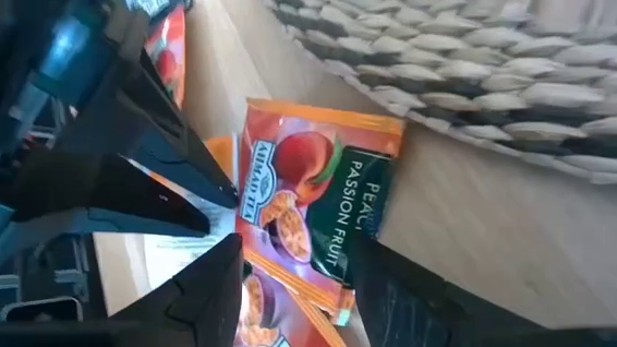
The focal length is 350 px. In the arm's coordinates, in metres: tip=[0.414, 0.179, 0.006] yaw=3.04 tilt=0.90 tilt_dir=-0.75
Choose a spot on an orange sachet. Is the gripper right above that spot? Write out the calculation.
Orange sachet: at (317, 207)
Where the gripper would land: (321, 256)
Error right in the image ≈ -0.001 m
Error up in the image ≈ 0.016 m
Image right, in the arm's axes = (cos(yaw), sin(yaw)) = (cos(3.04), sin(3.04)) = (-0.995, 0.101)
Image up, in the arm's axes = (-sin(yaw), cos(yaw)) = (-0.101, -0.995)
Move = error right × image right + error up × image up = -0.001 × (-0.995, 0.101) + 0.016 × (-0.101, -0.995) = (-0.001, -0.016) m
Goal = tip + move = (0.414, 0.179) + (-0.001, -0.016) = (0.413, 0.163) m
Length of the move = √((-0.001)² + (-0.016)²) = 0.016 m
Lined up (within 0.02 m)? 0.016 < 0.02, so yes
